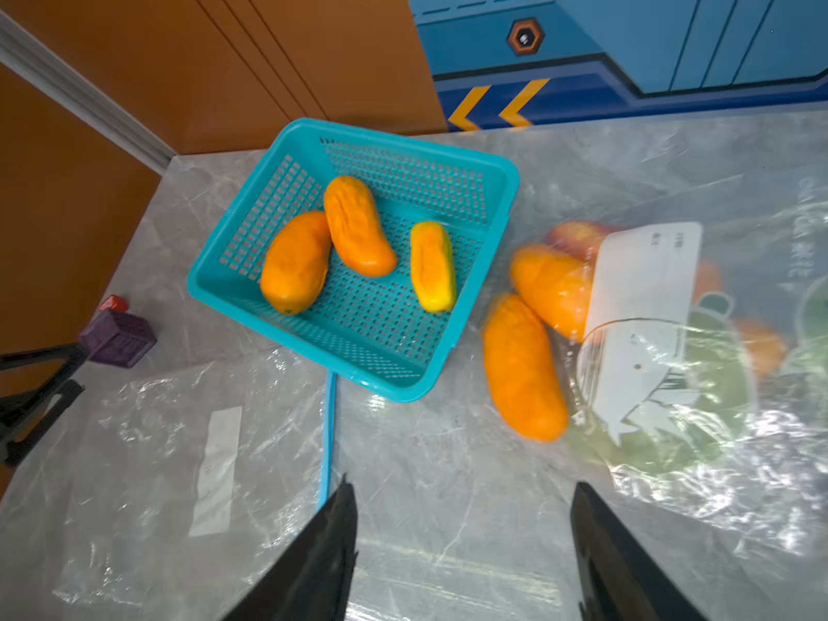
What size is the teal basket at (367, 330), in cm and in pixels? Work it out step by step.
Physical span ≈ 26.1 cm
Opposite edges: (299, 353), (411, 139)
Span in the image = √((411 − 299)² + (353 − 139)²) = 242 px
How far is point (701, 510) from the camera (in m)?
0.237
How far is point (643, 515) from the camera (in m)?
0.329
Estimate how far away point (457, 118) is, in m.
0.559
